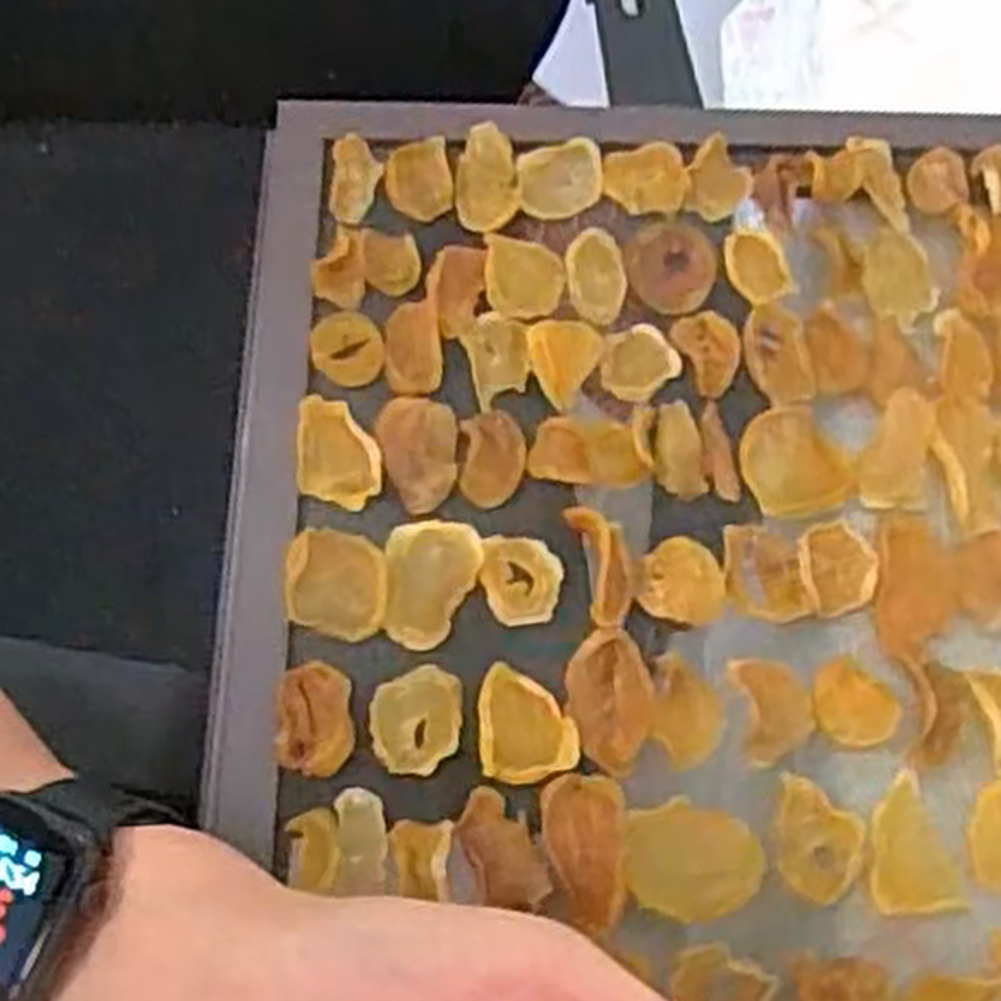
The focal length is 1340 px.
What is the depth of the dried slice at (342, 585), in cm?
37.2
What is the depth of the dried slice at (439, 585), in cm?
37.5
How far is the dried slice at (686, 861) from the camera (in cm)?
34.2
